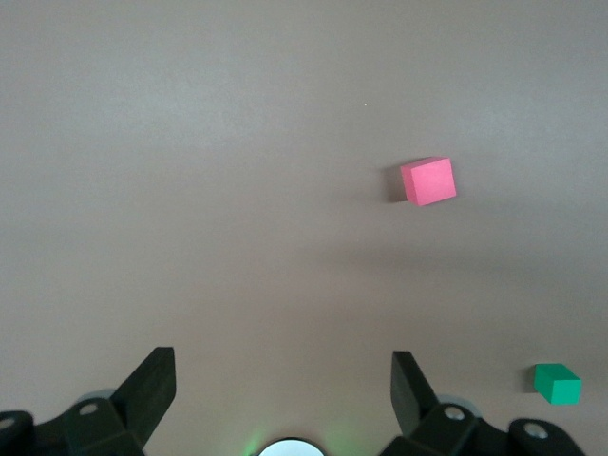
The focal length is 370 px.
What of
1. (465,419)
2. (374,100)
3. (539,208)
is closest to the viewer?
(465,419)

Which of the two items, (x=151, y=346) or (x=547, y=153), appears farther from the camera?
(x=151, y=346)

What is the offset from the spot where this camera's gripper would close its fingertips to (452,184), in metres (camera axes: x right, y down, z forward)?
(0.229, -0.133, 0.388)

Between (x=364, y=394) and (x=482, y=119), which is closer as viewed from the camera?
(x=482, y=119)

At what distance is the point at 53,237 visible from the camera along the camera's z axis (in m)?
0.628

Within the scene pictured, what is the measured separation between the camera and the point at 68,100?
1.895 feet

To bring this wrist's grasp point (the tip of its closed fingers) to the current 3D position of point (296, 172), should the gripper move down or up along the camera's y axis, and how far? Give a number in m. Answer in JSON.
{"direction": "up", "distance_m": 0.160}

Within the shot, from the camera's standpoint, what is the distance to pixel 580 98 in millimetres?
581

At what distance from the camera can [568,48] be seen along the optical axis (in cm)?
56.5

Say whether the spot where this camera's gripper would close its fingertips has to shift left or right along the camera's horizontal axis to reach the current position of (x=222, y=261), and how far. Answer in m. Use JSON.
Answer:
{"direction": "left", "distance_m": 0.136}

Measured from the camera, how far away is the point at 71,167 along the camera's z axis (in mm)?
601

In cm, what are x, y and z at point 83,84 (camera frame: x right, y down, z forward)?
(-35.1, -23.2, 57.2)

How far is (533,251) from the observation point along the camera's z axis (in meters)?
0.638

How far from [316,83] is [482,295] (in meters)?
0.465

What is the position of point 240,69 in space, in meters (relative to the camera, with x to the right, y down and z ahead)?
(-0.103, -0.252, 0.569)

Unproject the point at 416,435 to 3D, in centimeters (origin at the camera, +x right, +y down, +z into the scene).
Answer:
(2.8, 5.2, 9.4)

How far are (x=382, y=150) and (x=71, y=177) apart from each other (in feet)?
1.686

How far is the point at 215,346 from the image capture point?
67.6 cm

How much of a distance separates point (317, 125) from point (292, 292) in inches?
11.29

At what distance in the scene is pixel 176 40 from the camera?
0.559 metres

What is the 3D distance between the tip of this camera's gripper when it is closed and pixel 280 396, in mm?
594

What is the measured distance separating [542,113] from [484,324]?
37.3 centimetres

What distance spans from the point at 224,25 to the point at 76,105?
0.268 metres

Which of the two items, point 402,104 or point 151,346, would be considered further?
point 151,346

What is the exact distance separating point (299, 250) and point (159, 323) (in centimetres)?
29.0

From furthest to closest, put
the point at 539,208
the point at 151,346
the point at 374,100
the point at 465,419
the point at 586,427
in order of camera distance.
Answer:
the point at 586,427
the point at 151,346
the point at 539,208
the point at 374,100
the point at 465,419

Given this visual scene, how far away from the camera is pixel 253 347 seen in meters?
0.677
